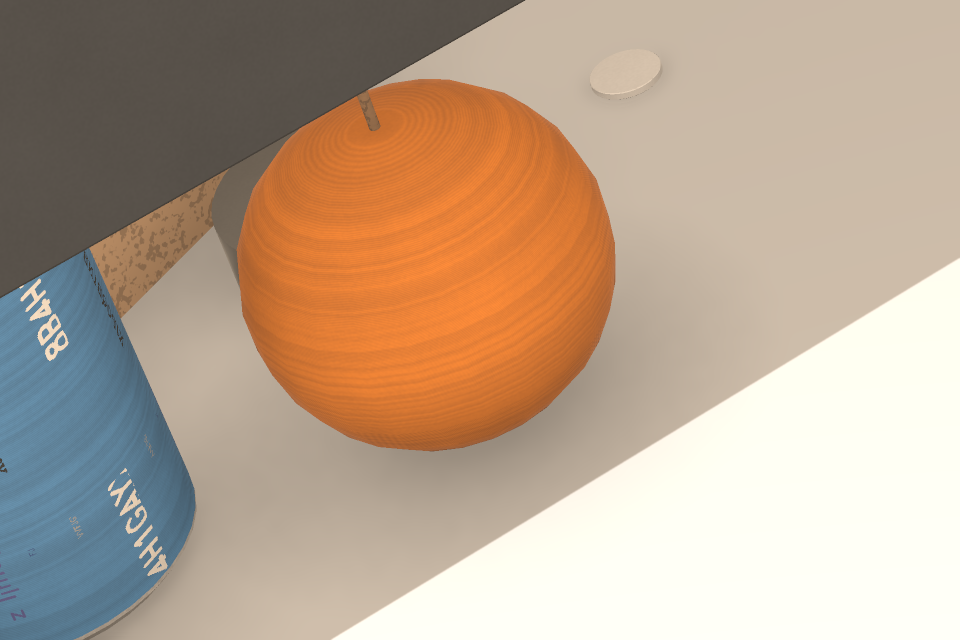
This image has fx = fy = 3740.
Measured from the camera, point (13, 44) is 642 mm away.
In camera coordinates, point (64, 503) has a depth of 793 mm.
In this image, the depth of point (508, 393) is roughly 798 mm.
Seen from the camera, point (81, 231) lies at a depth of 665 mm.
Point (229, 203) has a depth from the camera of 898 mm.
